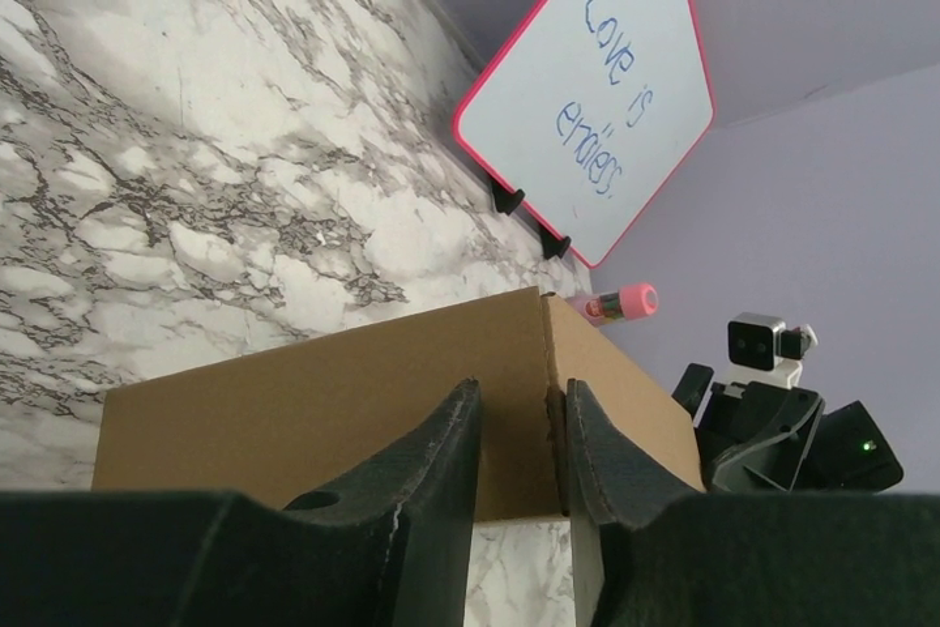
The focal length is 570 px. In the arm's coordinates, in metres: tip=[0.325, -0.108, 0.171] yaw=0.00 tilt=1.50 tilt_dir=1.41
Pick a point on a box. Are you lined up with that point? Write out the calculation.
Box: pixel (259, 423)
Where the gripper would land if it went straight down: (348, 420)
Gap right in the picture ≈ -0.002 m
Gap up in the picture ≈ 0.003 m
Picture right, in the arm's axes = (cos(yaw), sin(yaw)) = (cos(0.00), sin(0.00)) = (1.000, 0.000)
Picture up, in the arm's axes = (-sin(yaw), cos(yaw)) = (0.000, 1.000)
Move = gap right × picture right + gap up × picture up = -0.002 × (1.000, 0.000) + 0.003 × (0.000, 1.000) = (-0.002, 0.003) m
New position = tip + move = (0.325, -0.108) + (-0.002, 0.003) = (0.323, -0.105) m
Length of the move = √((-0.002)² + 0.003²) = 0.004 m
Lined up (within 0.02 m)? 0.004 < 0.02, so yes
